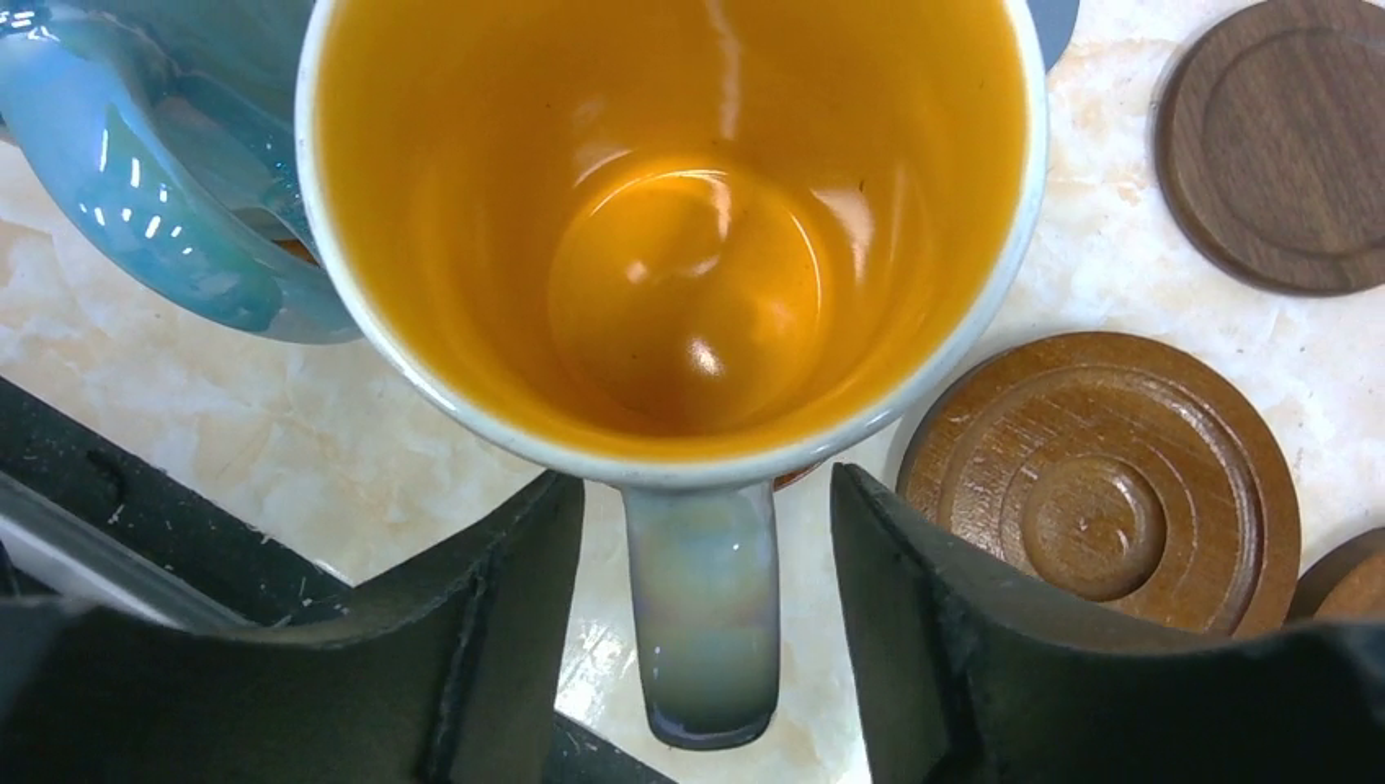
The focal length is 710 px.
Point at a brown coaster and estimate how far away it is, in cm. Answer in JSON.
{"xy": [1093, 461], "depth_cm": 19.6}
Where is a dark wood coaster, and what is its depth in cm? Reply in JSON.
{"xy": [1340, 595], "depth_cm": 19.2}
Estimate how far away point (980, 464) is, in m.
0.194
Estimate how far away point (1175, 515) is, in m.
0.194
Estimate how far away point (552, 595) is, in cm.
12.1
